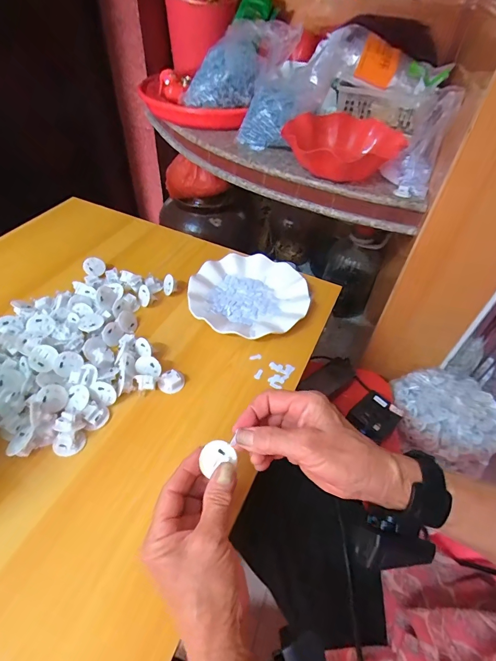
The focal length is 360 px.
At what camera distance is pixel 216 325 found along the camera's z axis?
512mm

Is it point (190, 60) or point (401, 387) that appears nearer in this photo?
point (401, 387)

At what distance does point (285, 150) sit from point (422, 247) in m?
0.34

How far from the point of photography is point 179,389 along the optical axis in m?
0.45

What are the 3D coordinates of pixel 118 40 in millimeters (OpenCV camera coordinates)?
(-336, -751, 925)

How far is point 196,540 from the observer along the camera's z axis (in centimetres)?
26.5

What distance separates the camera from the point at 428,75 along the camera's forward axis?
0.75 metres

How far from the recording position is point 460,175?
53.9 cm

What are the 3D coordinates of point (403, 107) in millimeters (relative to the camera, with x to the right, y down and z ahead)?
(318, -456, 730)

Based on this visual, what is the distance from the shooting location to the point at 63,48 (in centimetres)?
94.4

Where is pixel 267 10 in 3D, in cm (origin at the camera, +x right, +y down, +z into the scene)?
(4.9, -81.6, 91.0)

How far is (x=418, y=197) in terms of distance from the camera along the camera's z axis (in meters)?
0.64

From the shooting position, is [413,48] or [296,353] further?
[413,48]

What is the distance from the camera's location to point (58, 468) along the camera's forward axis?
37.5cm

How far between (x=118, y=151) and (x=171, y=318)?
35.51 inches

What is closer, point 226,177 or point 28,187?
point 226,177

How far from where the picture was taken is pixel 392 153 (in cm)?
67.4

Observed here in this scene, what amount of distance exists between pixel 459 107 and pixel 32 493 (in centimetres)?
81.2

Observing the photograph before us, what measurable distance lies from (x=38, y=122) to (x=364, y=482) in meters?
1.32

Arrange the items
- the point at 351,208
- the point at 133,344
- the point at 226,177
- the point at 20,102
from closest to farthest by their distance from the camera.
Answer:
the point at 133,344, the point at 351,208, the point at 226,177, the point at 20,102

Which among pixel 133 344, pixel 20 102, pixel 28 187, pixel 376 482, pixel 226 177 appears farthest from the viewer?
pixel 28 187

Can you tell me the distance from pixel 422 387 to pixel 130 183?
1.11 meters

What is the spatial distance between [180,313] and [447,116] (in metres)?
0.55
